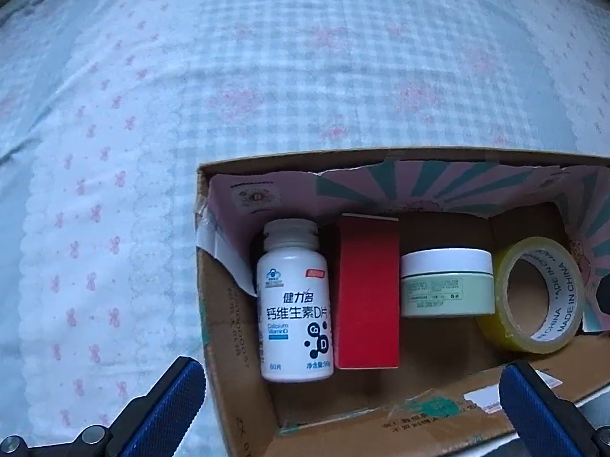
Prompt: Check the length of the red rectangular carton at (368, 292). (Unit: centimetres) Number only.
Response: 10.0

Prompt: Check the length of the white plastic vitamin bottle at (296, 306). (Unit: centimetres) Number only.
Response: 10.4

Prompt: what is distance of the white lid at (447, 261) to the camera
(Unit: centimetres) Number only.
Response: 21.4

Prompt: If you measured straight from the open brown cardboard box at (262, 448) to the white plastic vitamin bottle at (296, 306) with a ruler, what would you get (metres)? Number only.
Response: 0.088

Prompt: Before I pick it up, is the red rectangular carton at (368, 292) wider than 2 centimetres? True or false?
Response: true

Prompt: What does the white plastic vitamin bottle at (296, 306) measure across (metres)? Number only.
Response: 0.046

